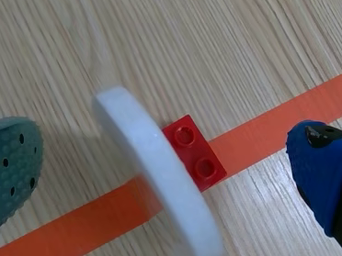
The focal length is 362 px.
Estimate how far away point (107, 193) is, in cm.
17.4
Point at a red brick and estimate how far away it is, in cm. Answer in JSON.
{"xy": [195, 151], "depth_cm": 18.2}
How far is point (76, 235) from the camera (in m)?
0.17
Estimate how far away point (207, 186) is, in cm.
18.0
